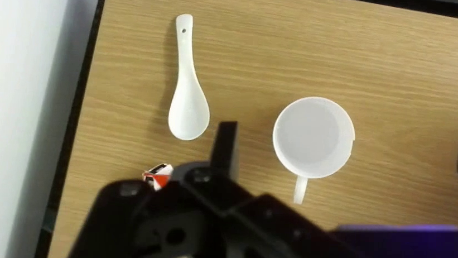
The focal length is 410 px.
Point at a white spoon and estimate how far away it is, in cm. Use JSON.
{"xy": [188, 111], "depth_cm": 43.5}
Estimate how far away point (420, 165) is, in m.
0.44
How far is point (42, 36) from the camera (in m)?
0.47
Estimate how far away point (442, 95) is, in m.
0.44
